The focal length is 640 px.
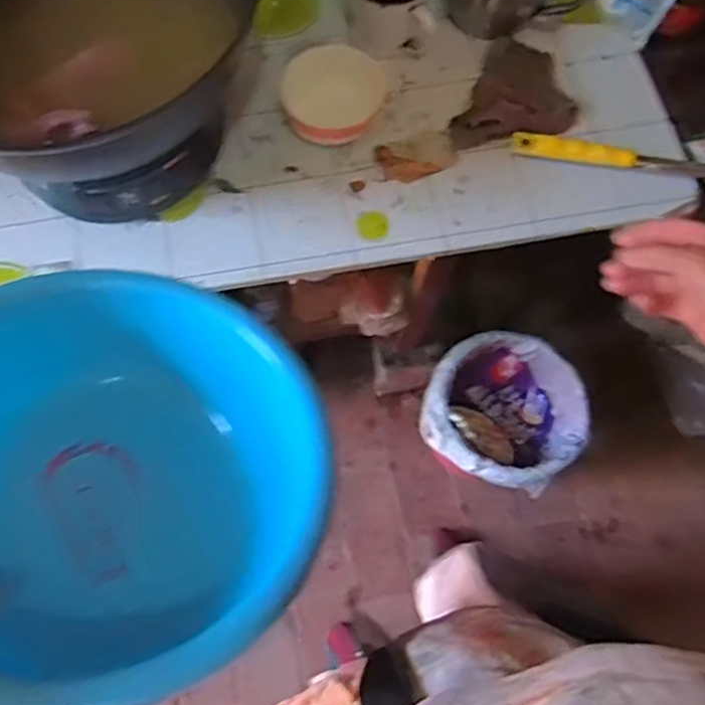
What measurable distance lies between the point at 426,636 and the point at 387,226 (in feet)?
1.389

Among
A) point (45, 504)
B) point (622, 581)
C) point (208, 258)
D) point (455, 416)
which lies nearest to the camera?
point (45, 504)

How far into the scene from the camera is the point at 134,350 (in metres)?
0.562

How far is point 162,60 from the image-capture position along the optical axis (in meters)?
0.612

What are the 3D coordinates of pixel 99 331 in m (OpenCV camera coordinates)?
(-0.228, -0.019, 0.549)

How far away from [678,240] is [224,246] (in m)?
0.416

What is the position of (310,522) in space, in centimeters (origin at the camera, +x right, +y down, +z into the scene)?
(-3.1, 11.9, 45.6)

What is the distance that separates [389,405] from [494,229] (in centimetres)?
70.4

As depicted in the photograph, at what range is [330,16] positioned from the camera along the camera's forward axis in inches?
30.99

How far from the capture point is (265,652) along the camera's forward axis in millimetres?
1213

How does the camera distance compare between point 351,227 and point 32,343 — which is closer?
point 32,343

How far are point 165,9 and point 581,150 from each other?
1.560ft

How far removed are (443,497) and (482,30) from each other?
34.52 inches

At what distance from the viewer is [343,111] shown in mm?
756

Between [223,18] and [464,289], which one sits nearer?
[223,18]

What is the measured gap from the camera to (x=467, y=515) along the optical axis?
4.365 ft

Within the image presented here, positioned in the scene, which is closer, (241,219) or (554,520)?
(241,219)

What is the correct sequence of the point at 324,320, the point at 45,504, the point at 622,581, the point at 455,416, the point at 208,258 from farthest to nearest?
1. the point at 622,581
2. the point at 455,416
3. the point at 324,320
4. the point at 208,258
5. the point at 45,504

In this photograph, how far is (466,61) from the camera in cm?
78.7

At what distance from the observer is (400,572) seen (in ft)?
4.280

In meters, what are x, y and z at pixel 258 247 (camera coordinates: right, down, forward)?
(-0.103, -0.114, 0.682)

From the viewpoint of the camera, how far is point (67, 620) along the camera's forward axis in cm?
41.5

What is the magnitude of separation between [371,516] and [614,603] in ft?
1.549
